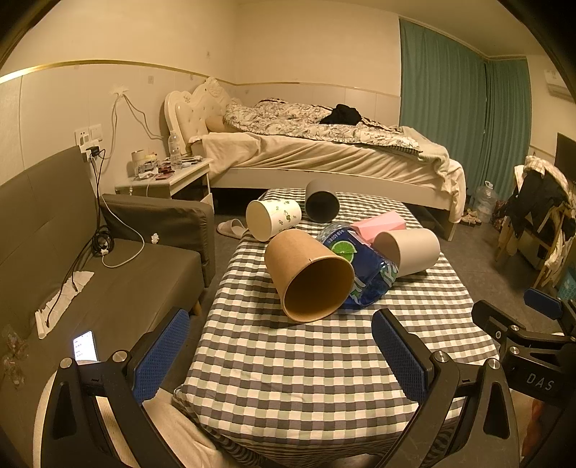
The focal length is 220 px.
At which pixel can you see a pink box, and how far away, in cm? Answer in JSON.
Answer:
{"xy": [378, 223], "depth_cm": 33.5}

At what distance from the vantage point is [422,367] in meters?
0.06

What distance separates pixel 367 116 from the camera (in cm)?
223.5

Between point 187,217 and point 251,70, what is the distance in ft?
8.24

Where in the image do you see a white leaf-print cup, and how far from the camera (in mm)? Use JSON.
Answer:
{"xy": [274, 218], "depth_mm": 354}

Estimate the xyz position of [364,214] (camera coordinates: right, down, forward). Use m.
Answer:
(0.196, -0.074, 0.485)

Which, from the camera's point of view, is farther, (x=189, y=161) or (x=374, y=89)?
(x=374, y=89)

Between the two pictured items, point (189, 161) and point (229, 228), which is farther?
point (229, 228)

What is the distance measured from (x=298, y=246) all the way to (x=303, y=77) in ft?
9.08

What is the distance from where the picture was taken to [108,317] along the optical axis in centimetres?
44.3

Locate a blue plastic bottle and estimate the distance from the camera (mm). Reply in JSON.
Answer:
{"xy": [364, 270], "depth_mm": 238}

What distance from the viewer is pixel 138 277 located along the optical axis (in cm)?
58.4

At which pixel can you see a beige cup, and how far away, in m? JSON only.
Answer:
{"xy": [410, 252], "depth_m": 0.270}

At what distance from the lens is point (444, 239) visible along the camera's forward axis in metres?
1.39

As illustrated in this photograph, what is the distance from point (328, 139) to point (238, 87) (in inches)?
73.47

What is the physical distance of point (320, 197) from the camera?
17.15 inches

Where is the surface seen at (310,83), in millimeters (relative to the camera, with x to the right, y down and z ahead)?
(365, -1957, 2119)

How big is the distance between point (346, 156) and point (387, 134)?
34.1 cm

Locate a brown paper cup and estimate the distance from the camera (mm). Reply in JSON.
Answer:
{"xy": [306, 277], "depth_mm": 292}

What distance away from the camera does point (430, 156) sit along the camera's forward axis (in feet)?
3.50

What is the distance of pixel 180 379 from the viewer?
23.32 inches

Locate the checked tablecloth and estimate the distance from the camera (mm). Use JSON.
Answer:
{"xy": [288, 360], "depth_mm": 203}

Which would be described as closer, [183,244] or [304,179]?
[183,244]
